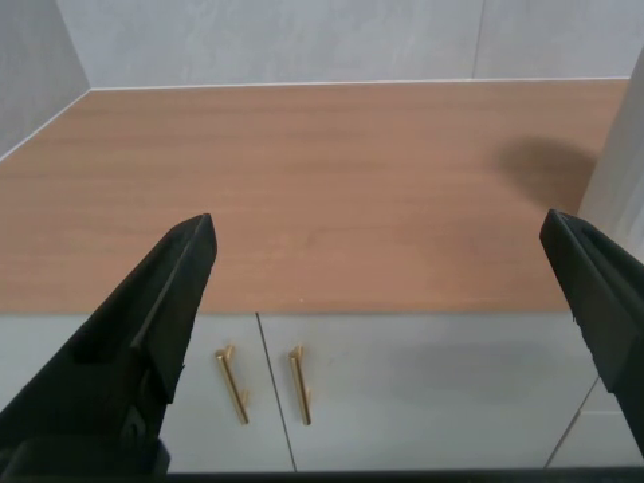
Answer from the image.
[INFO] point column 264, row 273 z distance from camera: 46 centimeters
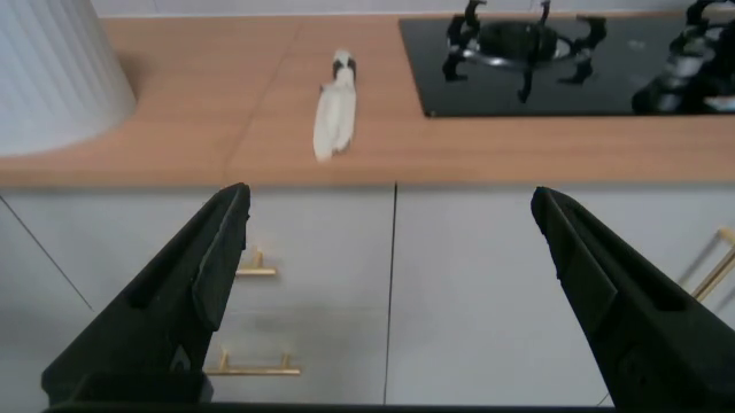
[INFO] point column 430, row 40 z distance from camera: 62 centimeters
